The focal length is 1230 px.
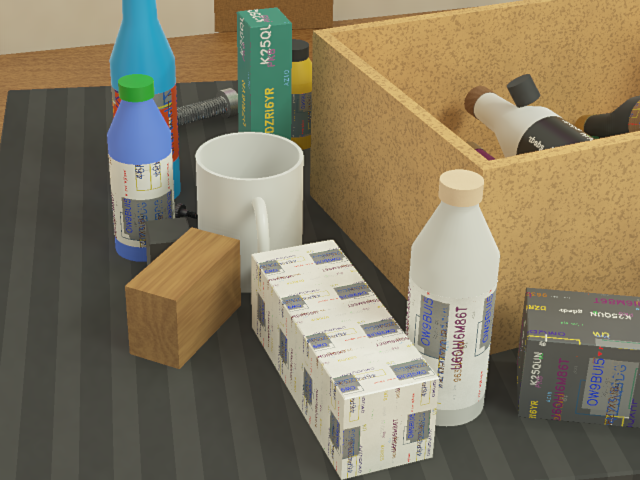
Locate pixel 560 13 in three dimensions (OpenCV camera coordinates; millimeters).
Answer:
(238, -224, 1213)

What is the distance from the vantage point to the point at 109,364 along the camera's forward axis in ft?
3.143

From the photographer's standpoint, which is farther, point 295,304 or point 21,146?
point 21,146

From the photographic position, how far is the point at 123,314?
1.018 meters

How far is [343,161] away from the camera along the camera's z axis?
1.113 metres

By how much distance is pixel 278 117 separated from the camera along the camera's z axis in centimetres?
111.0

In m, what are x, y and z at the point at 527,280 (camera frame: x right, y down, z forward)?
(0.162, 0.032, 0.957)

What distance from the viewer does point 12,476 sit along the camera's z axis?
0.845 m

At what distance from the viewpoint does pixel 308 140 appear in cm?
128.8

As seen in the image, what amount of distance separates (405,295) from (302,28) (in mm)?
3165

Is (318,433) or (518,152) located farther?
(518,152)

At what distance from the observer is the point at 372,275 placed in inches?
42.46

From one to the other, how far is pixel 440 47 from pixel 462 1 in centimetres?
324.0

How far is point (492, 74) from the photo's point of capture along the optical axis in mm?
1214

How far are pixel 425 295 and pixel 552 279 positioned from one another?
6.29 inches

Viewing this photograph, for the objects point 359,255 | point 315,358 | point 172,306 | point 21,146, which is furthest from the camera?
point 21,146

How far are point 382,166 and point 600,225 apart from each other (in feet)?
0.626

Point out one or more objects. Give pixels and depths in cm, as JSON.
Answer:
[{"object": "cap", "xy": [523, 90], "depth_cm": 109.9}, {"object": "bolt", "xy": [210, 107], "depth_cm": 132.9}]
